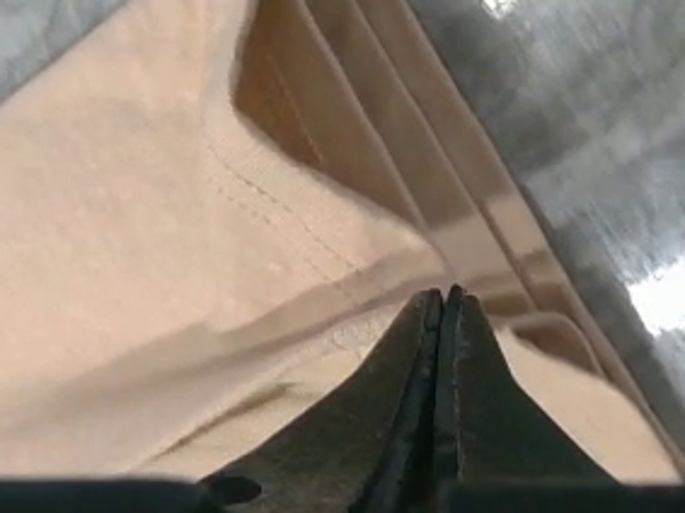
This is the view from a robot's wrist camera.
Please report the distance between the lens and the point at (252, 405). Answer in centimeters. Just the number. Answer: 24.0
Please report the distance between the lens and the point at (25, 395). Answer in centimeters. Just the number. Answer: 29.1
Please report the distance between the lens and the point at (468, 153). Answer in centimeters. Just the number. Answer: 18.4
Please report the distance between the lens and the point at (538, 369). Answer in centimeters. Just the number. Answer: 18.9
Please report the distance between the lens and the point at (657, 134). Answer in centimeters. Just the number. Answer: 16.4
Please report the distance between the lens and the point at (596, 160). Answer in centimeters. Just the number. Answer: 17.2
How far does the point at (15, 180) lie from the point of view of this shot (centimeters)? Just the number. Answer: 25.5
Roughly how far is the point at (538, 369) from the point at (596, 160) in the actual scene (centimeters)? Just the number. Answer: 4.4
